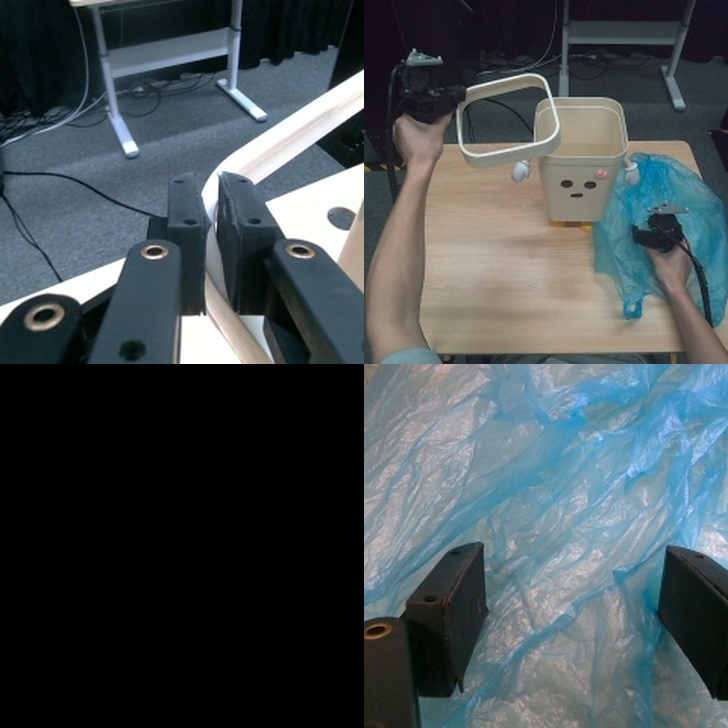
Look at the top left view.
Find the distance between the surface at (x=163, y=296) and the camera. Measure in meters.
0.06 metres
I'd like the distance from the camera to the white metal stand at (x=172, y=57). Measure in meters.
1.82 metres
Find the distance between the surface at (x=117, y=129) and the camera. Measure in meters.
1.76 metres
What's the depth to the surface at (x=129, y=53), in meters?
1.71 metres
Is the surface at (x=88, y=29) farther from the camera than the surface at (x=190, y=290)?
Yes
